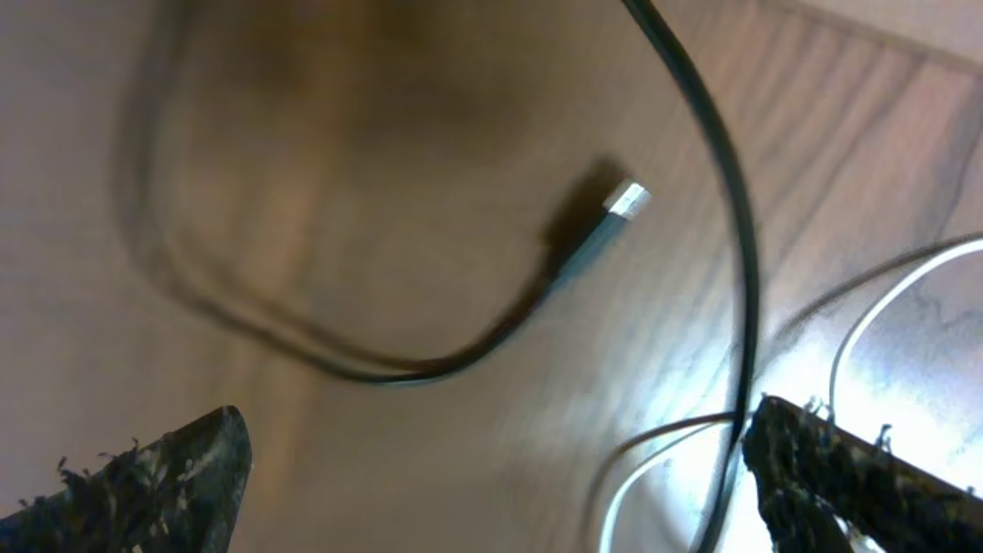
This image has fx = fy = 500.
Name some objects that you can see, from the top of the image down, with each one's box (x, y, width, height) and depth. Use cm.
black usb cable: [114, 0, 646, 553], 18.7 cm
white cable: [829, 238, 154, 180], 16.5 cm

